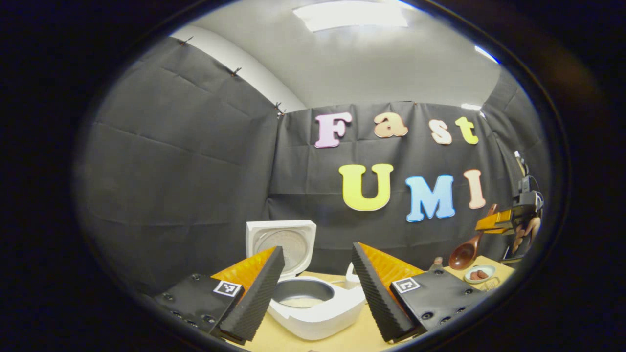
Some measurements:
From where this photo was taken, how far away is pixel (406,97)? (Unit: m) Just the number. 2.239
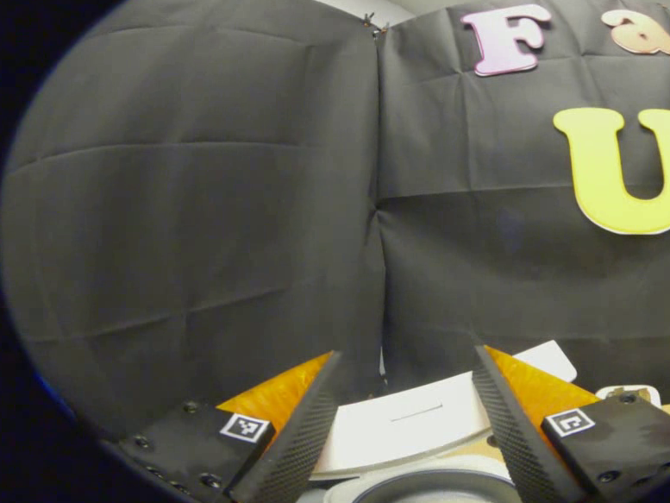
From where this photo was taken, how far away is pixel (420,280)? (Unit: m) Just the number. 0.663
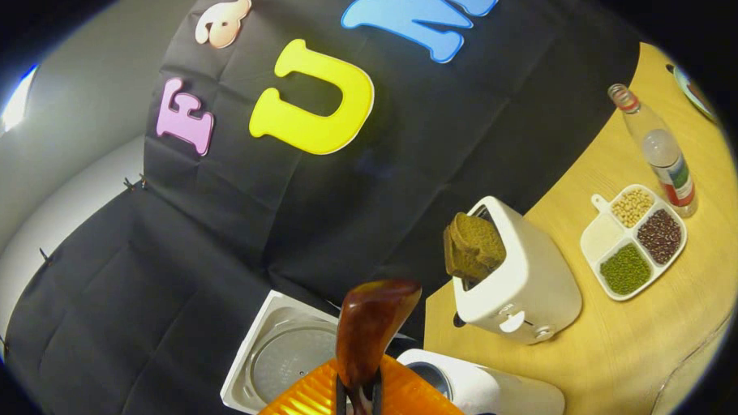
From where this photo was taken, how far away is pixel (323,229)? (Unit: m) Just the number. 0.802
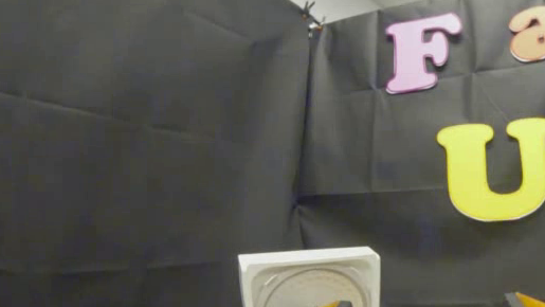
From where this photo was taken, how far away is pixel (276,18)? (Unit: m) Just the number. 1.269
